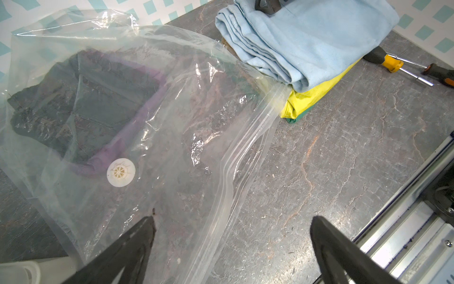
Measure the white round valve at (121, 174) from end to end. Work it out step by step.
True size ≈ 5.9 cm
Edges: (114, 160), (127, 184)
Size in pixels = √((127 - 114)² + (184 - 160)²) = 27 px
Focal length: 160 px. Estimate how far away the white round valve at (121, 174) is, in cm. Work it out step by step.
Distance = focal length · true size / size in pixels = 160 · 5.9 / 27 = 35.0 cm
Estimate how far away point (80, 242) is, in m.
0.292
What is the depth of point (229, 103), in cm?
38.6
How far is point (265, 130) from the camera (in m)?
0.356
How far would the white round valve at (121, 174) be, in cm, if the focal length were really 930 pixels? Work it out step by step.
Distance = focal length · true size / size in pixels = 930 · 5.9 / 27 = 203.2 cm
